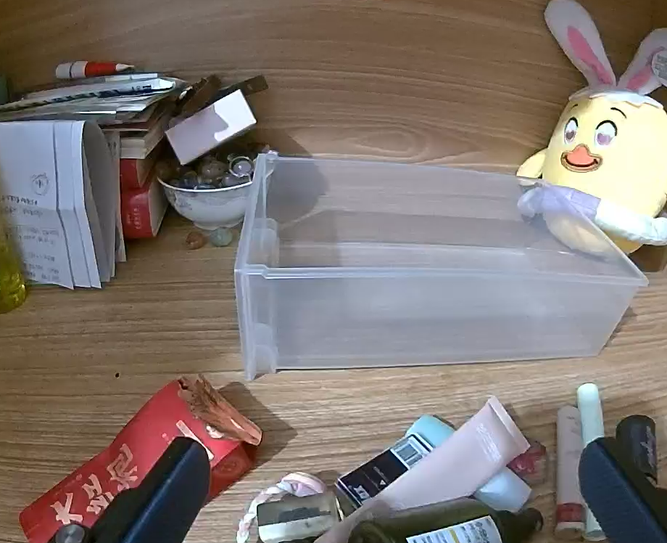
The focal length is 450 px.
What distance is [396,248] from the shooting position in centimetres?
38.7

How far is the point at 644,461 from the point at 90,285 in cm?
38.8

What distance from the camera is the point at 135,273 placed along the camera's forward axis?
1.106 ft

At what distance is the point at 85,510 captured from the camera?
163 millimetres

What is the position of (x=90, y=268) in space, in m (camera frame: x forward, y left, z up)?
(0.302, 0.185, 0.006)

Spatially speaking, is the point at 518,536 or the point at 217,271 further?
the point at 217,271

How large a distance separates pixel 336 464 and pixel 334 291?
3.48 inches

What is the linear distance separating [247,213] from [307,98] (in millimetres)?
211

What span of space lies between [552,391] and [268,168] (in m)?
0.262

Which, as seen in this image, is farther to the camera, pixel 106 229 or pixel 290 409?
pixel 106 229

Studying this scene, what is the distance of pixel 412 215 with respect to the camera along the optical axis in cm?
38.1

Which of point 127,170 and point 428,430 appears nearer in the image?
point 428,430

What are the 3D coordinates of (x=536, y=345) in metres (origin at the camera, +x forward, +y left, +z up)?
(0.271, -0.135, -0.048)

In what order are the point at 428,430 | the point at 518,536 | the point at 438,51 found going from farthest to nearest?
the point at 438,51
the point at 428,430
the point at 518,536

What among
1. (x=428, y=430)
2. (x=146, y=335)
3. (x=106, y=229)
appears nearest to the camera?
(x=428, y=430)

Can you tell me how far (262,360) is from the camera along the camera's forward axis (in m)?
0.252

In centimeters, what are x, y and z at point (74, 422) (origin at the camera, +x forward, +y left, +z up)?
(21.6, 15.4, -8.1)

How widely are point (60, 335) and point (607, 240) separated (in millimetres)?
403

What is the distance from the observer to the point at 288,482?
181mm

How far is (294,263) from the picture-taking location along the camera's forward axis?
14.05 inches

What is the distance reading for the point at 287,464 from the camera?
0.209 meters

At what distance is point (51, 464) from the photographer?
0.625 ft

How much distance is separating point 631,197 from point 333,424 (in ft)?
1.066
